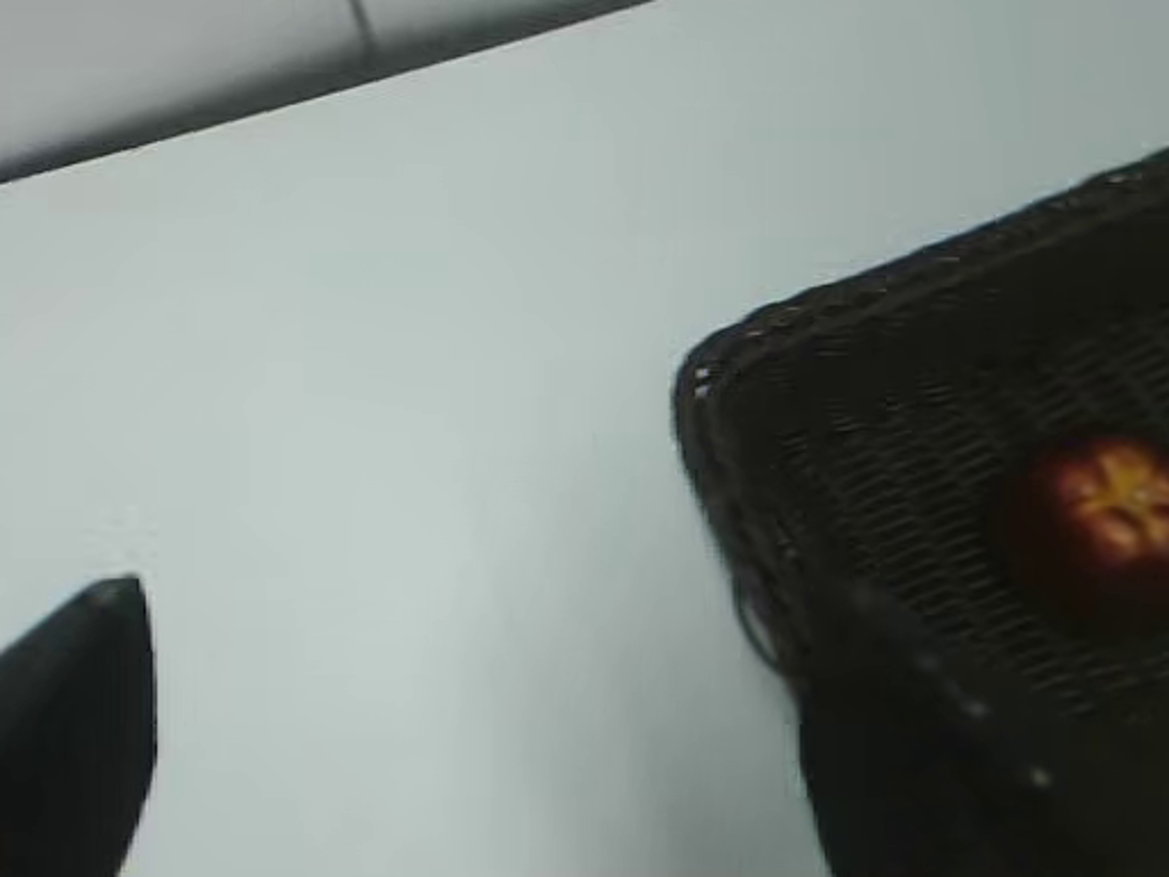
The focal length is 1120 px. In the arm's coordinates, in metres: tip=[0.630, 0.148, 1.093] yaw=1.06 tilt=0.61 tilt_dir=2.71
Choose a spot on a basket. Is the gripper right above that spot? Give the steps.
Basket: pixel (791, 363)
Going straight down, the gripper lands at: (500, 640)
Offset right in the image ≈ 0.117 m
Offset up in the image ≈ 0.109 m
Image right, in the arm's axes = (cos(yaw), sin(yaw)) = (cos(1.06), sin(1.06)) = (0.489, 0.872)
Image up, in the arm's axes = (-sin(yaw), cos(yaw)) = (-0.872, 0.489)
Move = offset right · image right + offset up · image up = 0.117 · (0.489, 0.872) + 0.109 · (-0.872, 0.489) = (-0.038, 0.155) m
New position = tip + move = (0.630, 0.148) + (-0.038, 0.155) = (0.592, 0.303) m
Length of the move = √((-0.038)² + 0.155²) = 0.160 m
Lined up (within 0.02 m)? 0.160 ≥ 0.02, so no
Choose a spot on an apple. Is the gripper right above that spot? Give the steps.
Apple: pixel (1099, 525)
Going straight down, the gripper lands at: (500, 640)
Offset right in the image ≈ 0.206 m
Offset up in the image ≈ 0.042 m
Image right, in the arm's axes = (cos(yaw), sin(yaw)) = (cos(1.06), sin(1.06)) = (0.489, 0.872)
Image up, in the arm's axes = (-sin(yaw), cos(yaw)) = (-0.872, 0.489)
Move = offset right · image right + offset up · image up = 0.206 · (0.489, 0.872) + 0.042 · (-0.872, 0.489) = (0.064, 0.200) m
New position = tip + move = (0.630, 0.148) + (0.064, 0.200) = (0.694, 0.348) m
Length of the move = √(0.064² + 0.200²) = 0.210 m
Lined up (within 0.02 m)? 0.210 ≥ 0.02, so no
